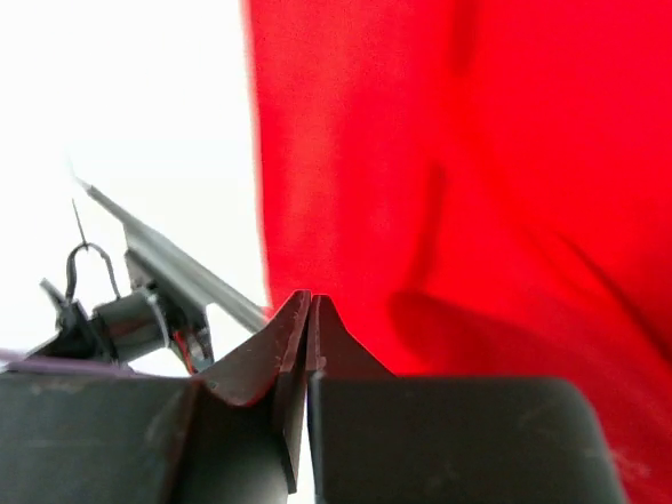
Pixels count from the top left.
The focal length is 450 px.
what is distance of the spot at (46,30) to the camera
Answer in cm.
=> 49.8
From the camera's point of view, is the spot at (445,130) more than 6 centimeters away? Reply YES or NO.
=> YES
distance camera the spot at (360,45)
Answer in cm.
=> 15.7
